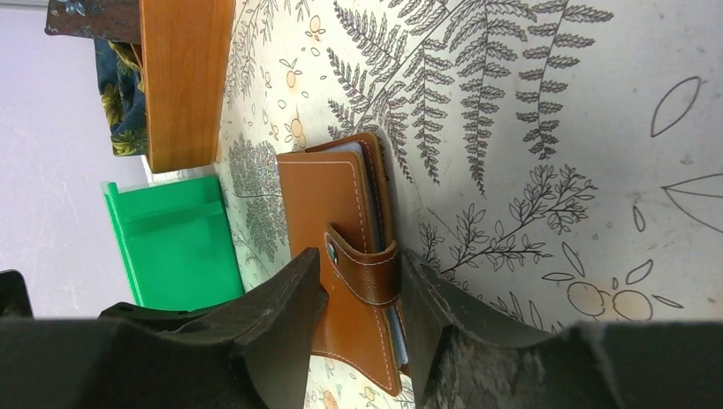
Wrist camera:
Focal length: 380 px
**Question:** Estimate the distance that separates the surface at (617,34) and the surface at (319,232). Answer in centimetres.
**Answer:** 12.4

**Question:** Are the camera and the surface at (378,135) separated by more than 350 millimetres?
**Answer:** No.

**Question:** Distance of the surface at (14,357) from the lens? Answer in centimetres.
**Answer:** 3.2

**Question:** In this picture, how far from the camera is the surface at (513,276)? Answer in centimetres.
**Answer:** 11.5

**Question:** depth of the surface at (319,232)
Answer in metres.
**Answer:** 0.168

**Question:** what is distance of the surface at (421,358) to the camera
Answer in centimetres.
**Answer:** 9.7

